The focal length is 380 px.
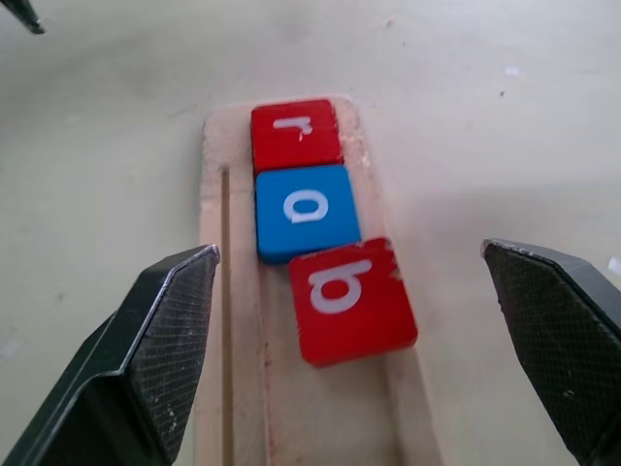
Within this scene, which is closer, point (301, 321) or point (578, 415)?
point (578, 415)

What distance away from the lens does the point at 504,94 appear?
6.05 inches

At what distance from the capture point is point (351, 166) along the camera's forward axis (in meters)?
0.136

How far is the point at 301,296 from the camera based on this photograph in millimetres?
104

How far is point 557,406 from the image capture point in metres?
0.072

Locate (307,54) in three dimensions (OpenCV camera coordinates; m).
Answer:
(0.001, -0.080, 0.172)

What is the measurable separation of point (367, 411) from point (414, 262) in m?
0.044

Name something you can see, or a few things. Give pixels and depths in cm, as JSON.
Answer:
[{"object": "blue block", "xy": [306, 209], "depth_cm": 12.3}, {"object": "wooden tray", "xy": [233, 319], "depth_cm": 10.8}, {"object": "red block", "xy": [351, 298], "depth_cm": 10.4}]

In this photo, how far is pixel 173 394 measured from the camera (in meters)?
0.069

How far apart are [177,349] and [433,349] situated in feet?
0.218

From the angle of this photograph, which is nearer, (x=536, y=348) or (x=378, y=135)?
(x=536, y=348)

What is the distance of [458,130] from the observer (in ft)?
0.473

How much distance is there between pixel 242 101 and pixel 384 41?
0.072 meters

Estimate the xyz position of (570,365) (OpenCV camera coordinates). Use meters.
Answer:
(0.048, 0.024, 0.069)

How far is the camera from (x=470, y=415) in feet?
0.309

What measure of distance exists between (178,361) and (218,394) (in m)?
0.032

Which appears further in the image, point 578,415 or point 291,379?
point 291,379

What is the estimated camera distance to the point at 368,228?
12.2 cm
